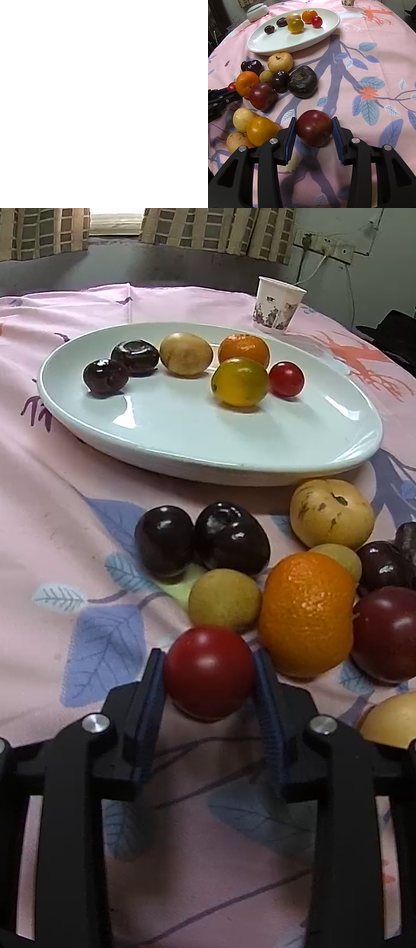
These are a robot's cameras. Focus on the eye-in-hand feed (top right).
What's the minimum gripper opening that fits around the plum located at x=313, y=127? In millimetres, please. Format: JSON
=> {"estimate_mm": 38}
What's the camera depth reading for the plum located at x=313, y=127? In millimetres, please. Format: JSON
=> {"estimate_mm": 101}
